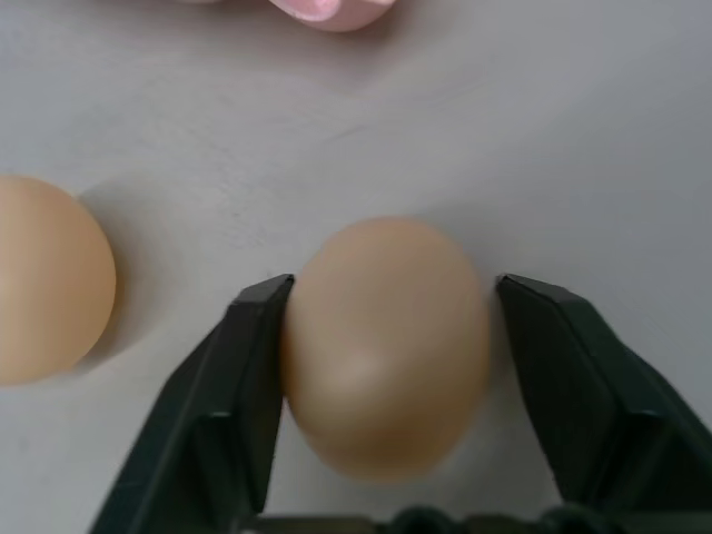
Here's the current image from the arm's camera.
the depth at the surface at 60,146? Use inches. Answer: 5.1
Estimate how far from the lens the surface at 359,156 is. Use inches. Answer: 4.5
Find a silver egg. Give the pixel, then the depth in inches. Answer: Not found.
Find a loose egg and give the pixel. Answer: 384,346
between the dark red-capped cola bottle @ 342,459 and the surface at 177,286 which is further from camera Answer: No dark red-capped cola bottle in view.
